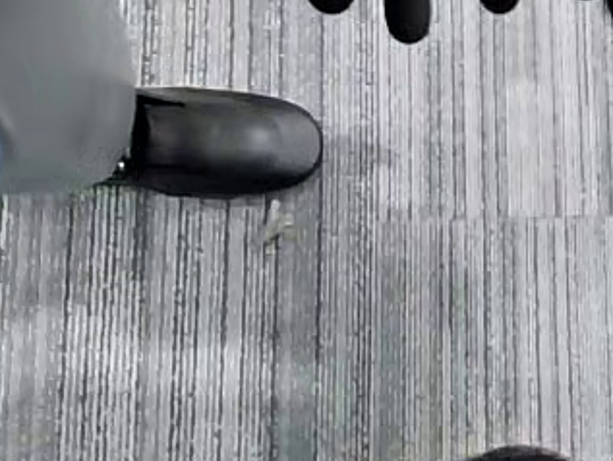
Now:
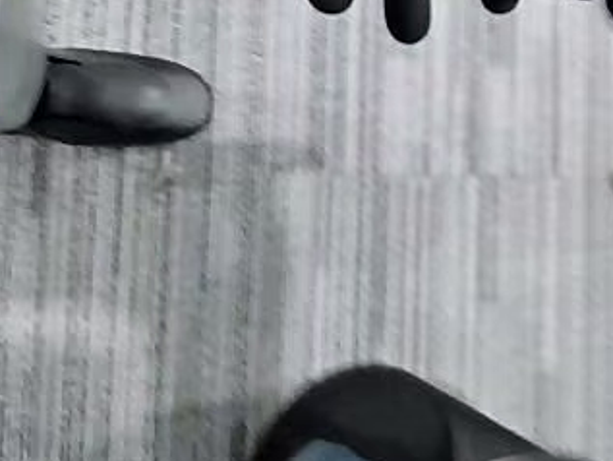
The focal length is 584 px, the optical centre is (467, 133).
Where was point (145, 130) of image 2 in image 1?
[253, 177]
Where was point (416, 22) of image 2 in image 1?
on the gripper
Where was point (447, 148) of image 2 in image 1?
[581, 183]
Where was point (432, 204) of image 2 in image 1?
[568, 251]
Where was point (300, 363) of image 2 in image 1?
[427, 447]
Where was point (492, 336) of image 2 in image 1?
out of view
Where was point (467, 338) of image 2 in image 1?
out of view
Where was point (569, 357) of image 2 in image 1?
out of view
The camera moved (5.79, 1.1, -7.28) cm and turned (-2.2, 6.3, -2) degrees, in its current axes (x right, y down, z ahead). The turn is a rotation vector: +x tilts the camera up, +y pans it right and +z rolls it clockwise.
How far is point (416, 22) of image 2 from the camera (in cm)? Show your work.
In image 1: it moves with the camera, so can't triangulate
Depth ~ 17.5 cm
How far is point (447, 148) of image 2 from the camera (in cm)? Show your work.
In image 1: (581, 183)
Lens distortion: small
With the camera's turn undone = (581, 183) rotated by (2.2, -6.3, 2) degrees = (514, 163)
Parallax in x = 514 - 447 = 67 px
Pixels from centre = 514 - 467 = 47 px
Depth = (focal length * move right - pixels from centre * move ahead) / parallax = (584 * 5.79 - 47 * (-7.28)) / 67 = (3381.36 - (-342.16)) / 67 = 3723.52 / 67 = 55.6 cm
